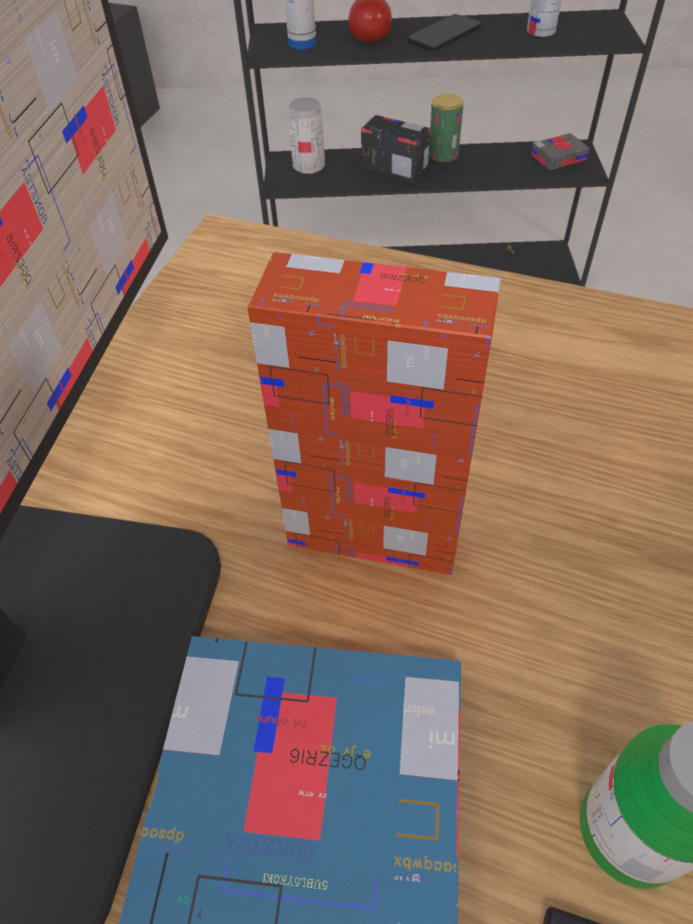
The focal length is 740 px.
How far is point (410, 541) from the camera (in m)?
0.41
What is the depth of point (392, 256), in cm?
61.2
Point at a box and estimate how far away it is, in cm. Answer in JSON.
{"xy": [372, 401], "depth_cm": 32.4}
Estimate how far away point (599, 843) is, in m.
0.32
